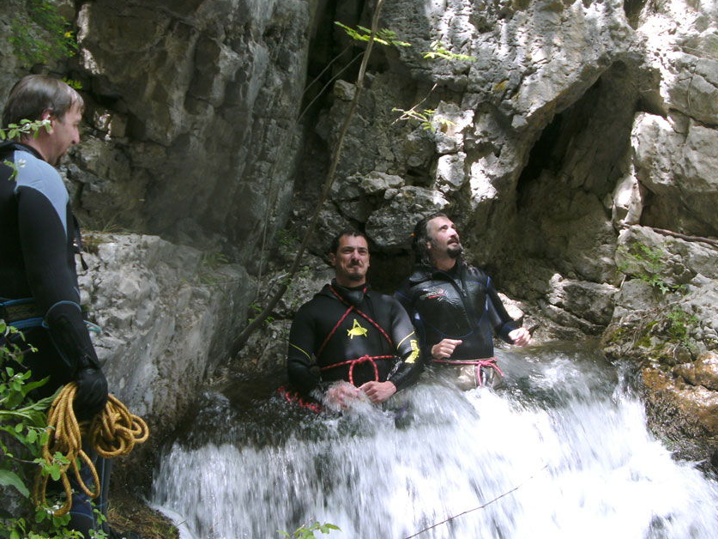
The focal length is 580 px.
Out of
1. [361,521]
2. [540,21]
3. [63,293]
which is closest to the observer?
[63,293]

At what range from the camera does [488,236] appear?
228 inches

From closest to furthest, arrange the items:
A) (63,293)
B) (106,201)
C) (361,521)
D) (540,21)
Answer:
(63,293) < (361,521) < (106,201) < (540,21)

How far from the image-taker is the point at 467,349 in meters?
4.45

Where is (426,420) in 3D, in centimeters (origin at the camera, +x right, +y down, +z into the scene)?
(45, 101, 382)

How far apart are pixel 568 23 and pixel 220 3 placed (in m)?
3.35

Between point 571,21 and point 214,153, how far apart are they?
3481 mm

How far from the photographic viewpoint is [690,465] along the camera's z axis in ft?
12.4

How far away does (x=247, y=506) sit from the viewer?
3.21 metres

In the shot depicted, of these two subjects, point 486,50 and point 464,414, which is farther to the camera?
point 486,50

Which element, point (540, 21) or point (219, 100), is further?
point (540, 21)

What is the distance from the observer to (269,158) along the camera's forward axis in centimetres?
487

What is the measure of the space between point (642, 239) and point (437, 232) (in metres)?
2.24

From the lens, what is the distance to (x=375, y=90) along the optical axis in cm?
557

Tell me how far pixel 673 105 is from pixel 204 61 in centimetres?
430

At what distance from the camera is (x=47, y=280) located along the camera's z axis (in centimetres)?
192

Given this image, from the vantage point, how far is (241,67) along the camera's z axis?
4.09 metres

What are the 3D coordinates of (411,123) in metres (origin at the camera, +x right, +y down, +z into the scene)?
(0.50, -1.38, 5.54)

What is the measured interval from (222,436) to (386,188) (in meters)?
2.75

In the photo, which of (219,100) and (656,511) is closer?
(656,511)

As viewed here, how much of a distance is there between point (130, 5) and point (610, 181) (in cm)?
465

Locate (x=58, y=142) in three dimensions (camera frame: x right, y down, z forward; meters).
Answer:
(-1.12, -0.47, 2.17)

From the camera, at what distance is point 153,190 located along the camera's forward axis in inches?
167
